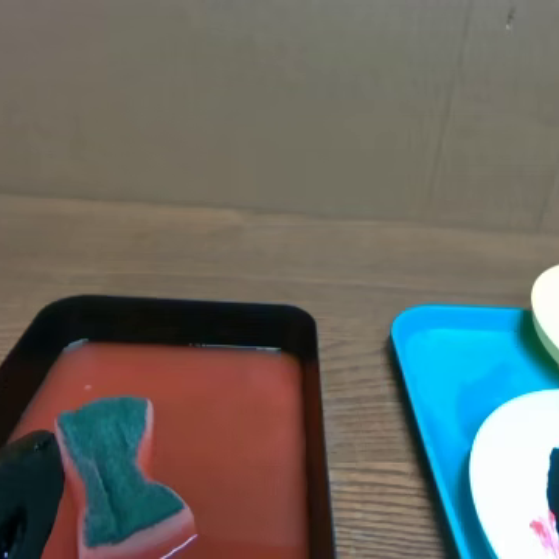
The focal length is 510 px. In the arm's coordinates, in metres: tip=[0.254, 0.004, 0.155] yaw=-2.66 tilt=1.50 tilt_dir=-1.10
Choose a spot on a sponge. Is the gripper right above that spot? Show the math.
Sponge: at (135, 517)
Spot straight below the gripper: below the picture
Offset right in the picture ≈ -0.063 m
Offset up in the picture ≈ 0.076 m
Picture right, in the arm's axes = (cos(yaw), sin(yaw)) = (cos(-2.66), sin(-2.66)) = (-0.886, -0.463)
Picture up, in the arm's axes = (-sin(yaw), cos(yaw)) = (0.463, -0.886)
Move = offset right * picture right + offset up * picture up = -0.063 * (-0.886, -0.463) + 0.076 * (0.463, -0.886) = (0.091, -0.038) m
New position = tip + move = (0.254, 0.004) + (0.091, -0.038) = (0.345, -0.034) m
Length of the move = sqrt(0.091^2 + (-0.038)^2) = 0.099 m
Lined up (within 0.02 m)? 0.099 >= 0.02, so no
